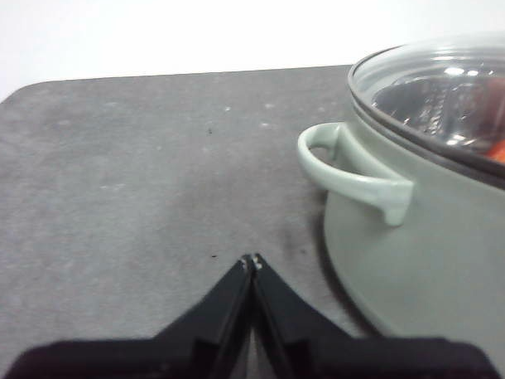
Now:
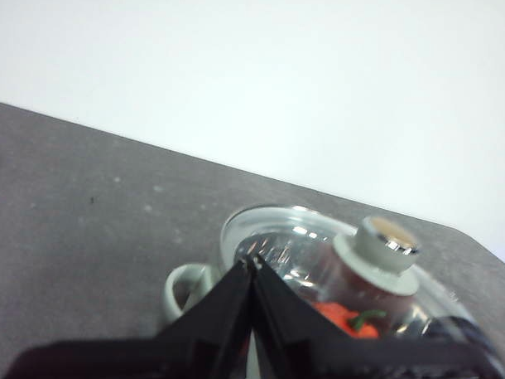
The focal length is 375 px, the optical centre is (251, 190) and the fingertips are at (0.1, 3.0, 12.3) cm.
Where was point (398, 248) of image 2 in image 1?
out of view
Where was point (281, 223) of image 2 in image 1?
[425, 68]
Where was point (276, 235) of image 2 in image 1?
[422, 83]
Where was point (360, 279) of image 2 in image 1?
out of view
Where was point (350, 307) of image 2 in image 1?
out of view
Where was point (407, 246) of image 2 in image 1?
out of view
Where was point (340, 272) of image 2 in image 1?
out of view
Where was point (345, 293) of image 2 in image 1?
out of view
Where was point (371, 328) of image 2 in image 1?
out of view
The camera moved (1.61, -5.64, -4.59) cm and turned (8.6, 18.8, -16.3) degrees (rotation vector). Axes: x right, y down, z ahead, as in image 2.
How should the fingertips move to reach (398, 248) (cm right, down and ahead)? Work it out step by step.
Match in image 1: out of view, so can't triangulate
Estimated depth ~ 26.2 cm
Right of the camera = (x - centre x) * depth / focal length = (398 - 251) * 26.2 / 375 = 10.3 cm
Down from the camera = (y - centre y) * depth / focal length = (248 - 190) * 26.2 / 375 = 4.1 cm
Offset = (right, down, depth) - fingertips = (10.3, 4.1, 26.2) - (0.1, 3.0, 12.3) = (10.2, 1.1, 13.9) cm
Between the fingers? no
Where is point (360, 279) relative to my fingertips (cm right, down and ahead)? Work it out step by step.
Match in image 1: out of view, so can't triangulate
Estimated depth ~ 26.4 cm
Right of the camera = (x - centre x) * depth / focal length = (360 - 251) * 26.4 / 375 = 7.7 cm
Down from the camera = (y - centre y) * depth / focal length = (279 - 190) * 26.4 / 375 = 6.3 cm
Offset = (right, down, depth) - fingertips = (7.7, 6.3, 26.4) - (0.1, 3.0, 12.3) = (7.6, 3.3, 14.1) cm
Between the fingers? no
